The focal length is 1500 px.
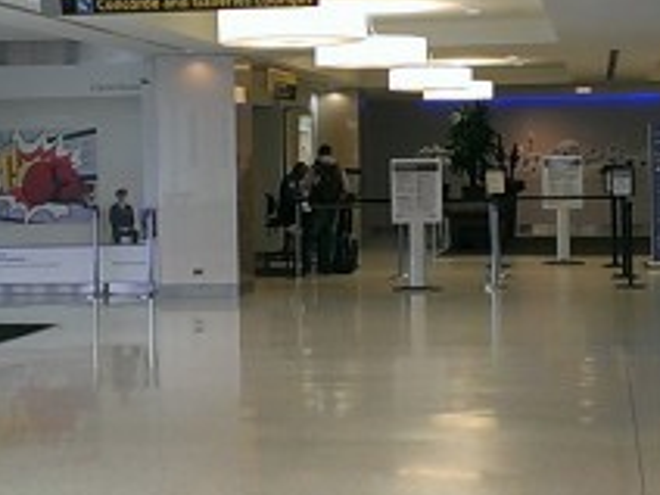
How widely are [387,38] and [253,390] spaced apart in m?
6.88

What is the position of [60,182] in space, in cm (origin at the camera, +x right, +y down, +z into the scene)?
(-373, -91, 2095)

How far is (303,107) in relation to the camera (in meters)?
24.9

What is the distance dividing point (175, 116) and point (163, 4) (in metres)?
9.69

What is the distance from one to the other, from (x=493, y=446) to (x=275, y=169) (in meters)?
14.9

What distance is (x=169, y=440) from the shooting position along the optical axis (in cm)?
948

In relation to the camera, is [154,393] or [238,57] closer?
[154,393]

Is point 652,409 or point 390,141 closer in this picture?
point 652,409

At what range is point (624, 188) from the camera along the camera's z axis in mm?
23098

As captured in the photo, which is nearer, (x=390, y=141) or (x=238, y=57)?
(x=238, y=57)

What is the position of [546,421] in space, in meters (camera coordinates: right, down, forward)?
(1.40, 1.13, 9.79)

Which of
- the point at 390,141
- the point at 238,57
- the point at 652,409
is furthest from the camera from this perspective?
the point at 390,141

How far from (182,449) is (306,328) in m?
6.52

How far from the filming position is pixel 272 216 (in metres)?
23.3

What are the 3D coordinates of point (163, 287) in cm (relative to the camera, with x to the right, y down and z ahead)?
(-217, 52, 1979)

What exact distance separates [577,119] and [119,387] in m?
23.6

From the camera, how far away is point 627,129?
33.9 meters

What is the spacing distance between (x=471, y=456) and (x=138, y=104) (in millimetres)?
12871

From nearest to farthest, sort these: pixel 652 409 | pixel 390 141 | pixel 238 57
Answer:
pixel 652 409 → pixel 238 57 → pixel 390 141

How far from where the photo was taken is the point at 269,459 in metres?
8.77

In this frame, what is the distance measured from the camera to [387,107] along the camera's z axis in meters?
35.1

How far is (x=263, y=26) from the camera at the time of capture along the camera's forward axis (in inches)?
446

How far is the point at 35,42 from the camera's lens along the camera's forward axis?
66.9ft
